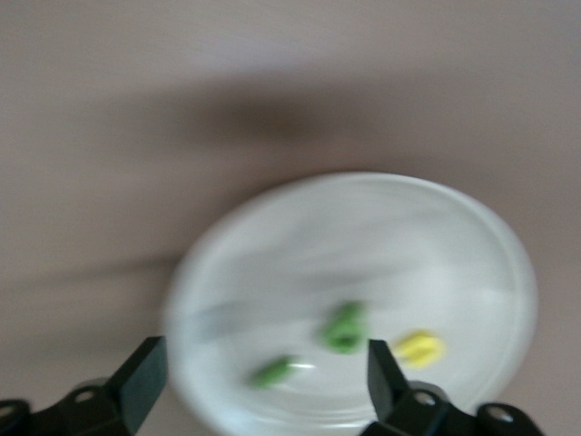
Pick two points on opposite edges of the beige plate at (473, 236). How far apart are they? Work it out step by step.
Real size ≈ 23.1 cm
Opposite edges: (164, 326), (536, 282)
Size in the image = sqrt((536 - 164)^2 + (326 - 282)^2) = 375 px
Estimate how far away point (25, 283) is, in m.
0.200
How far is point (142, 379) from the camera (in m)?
0.126
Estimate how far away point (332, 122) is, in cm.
17.4
